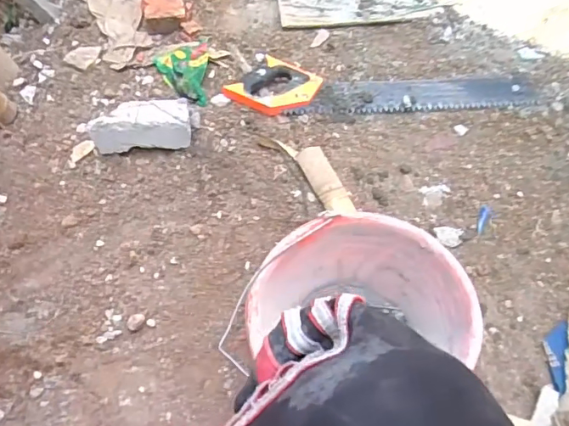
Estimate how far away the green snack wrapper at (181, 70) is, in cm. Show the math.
Endpoints: (199, 42), (199, 105)
Actual span ≈ 11.1 cm
Apparent span = 105 - 42 = 63 px
Focal length ≈ 500 px
Depth = focal length * actual span / apparent span = 500 * 11.1 / 63 = 88.1 cm
